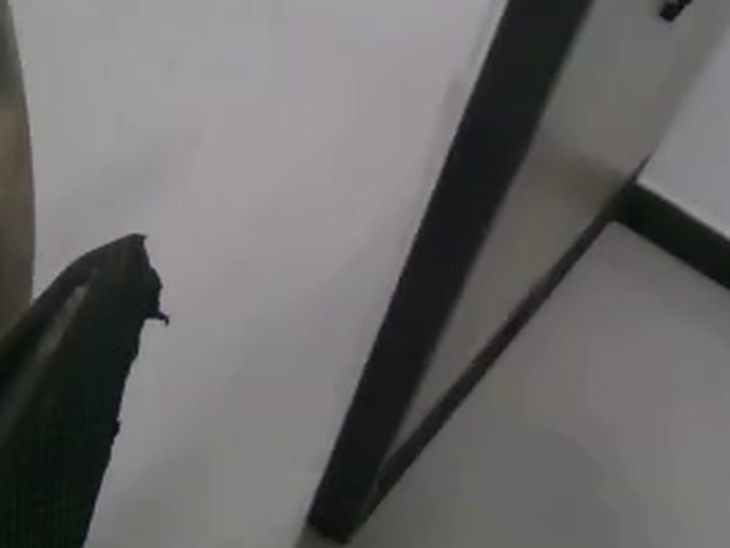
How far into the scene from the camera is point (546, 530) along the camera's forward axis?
1072 mm

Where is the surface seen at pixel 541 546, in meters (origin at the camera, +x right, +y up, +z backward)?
(0.215, -0.332, -1.053)

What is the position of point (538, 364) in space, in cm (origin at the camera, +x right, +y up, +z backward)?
(25.1, -13.1, -126.1)

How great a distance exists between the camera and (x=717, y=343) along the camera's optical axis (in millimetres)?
1429

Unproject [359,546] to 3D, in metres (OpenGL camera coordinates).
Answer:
(-0.006, -0.304, -0.977)

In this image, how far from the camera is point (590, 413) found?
1.227 meters

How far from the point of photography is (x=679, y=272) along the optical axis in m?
1.524

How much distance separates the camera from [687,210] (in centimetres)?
150.4

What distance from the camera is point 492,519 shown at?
1.058m

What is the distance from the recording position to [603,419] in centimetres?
123.3

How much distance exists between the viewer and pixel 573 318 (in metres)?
1.352

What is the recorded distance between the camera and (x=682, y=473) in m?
1.209
